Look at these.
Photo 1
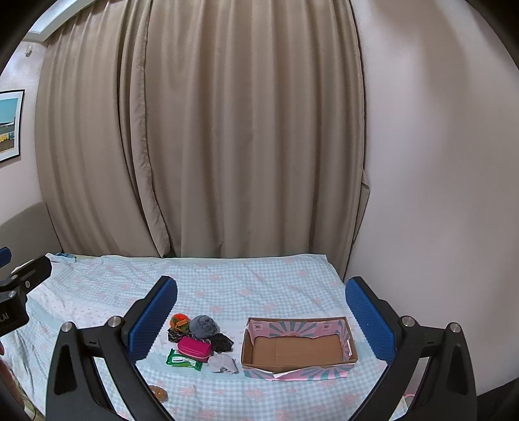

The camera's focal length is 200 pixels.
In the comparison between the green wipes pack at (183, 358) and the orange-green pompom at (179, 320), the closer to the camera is the green wipes pack.
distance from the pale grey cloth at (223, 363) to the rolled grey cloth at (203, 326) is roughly 5.6 inches
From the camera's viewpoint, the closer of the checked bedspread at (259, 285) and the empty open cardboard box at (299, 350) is the empty open cardboard box.
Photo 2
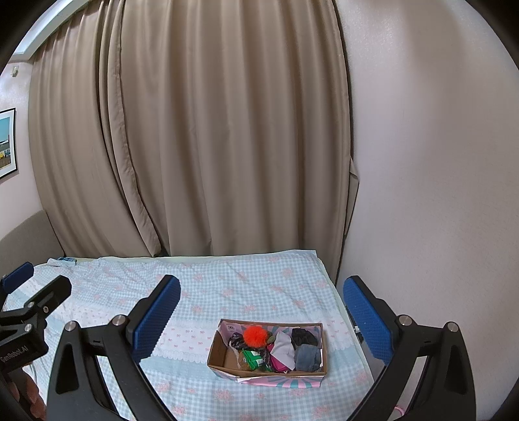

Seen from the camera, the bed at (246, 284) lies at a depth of 31.5 inches.
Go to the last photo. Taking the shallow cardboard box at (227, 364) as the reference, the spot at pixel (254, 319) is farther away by 6.6 inches.
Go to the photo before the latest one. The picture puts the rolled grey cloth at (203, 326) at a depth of 22.5 inches.
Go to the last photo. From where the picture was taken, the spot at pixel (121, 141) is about 28.9 inches away.
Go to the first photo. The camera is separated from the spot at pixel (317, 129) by 33.4 inches.
